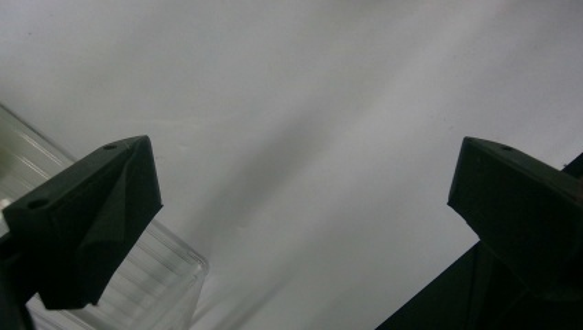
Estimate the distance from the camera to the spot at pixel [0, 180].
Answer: 15.6 cm.
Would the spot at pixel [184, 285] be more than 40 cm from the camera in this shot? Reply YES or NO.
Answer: NO.
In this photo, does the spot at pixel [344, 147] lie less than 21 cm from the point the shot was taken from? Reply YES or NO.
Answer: YES.
